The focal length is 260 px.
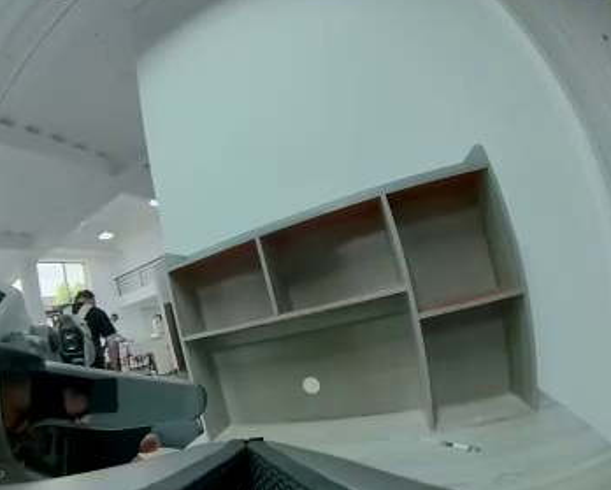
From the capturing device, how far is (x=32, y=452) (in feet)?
0.244

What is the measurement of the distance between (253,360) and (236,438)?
250 millimetres

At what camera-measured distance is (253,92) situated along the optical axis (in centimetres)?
89.6

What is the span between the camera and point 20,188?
1.752 metres

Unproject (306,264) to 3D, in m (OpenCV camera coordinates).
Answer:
(0.003, 0.055, 0.779)

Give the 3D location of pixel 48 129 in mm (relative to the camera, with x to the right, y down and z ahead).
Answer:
(-1934, -1064, 1500)

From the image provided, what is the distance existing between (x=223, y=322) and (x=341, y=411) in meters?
0.466

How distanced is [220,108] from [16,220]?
321.4 centimetres

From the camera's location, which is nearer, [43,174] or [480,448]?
[480,448]

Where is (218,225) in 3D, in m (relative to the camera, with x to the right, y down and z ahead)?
(-0.282, -0.070, 0.852)

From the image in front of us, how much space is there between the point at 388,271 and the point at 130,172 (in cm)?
271.9

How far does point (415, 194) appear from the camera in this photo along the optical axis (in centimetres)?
67.0

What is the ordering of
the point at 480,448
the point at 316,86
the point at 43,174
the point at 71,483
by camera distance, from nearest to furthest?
the point at 71,483 < the point at 480,448 < the point at 316,86 < the point at 43,174

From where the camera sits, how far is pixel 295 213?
802 millimetres

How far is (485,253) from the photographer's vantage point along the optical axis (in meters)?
0.681

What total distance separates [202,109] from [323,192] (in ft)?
1.886

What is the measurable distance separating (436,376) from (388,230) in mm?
409

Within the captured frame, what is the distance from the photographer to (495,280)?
660 mm

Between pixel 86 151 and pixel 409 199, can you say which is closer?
pixel 409 199

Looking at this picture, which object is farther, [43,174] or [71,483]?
[43,174]

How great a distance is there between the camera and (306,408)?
0.709 metres

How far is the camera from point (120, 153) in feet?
7.209

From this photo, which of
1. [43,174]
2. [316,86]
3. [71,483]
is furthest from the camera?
[43,174]
